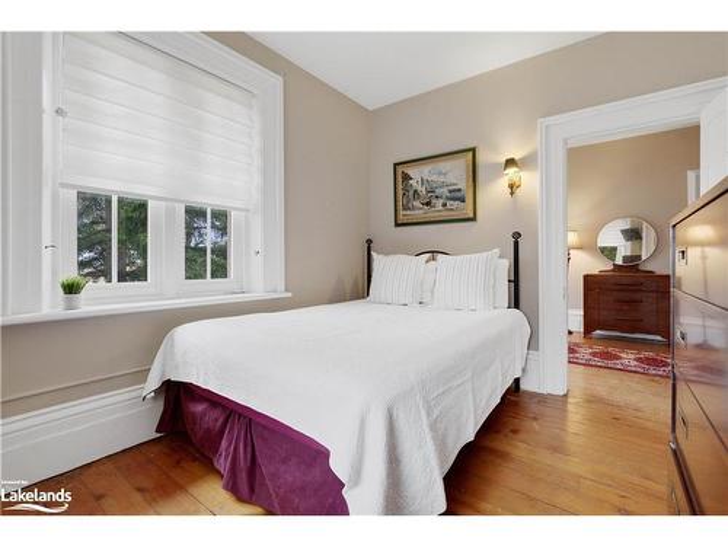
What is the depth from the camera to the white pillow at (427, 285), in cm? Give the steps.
Opposite edges: (431, 260), (425, 304)
Physical span across the view ~ 37.3 cm
Apparent span = sqrt((431 - 425)**2 + (304 - 260)**2) = 44 px
Focal length ~ 340 px
Depth = focal length * physical span / apparent span = 340 * 37.3 / 44 = 288.2 cm
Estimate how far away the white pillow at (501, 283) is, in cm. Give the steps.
Opposite edges: (502, 258), (501, 308)
Physical span across the view ~ 38.8 cm
Apparent span = sqrt((502 - 501)**2 + (308 - 258)**2) = 50 px
Depth = focal length * physical span / apparent span = 340 * 38.8 / 50 = 263.8 cm
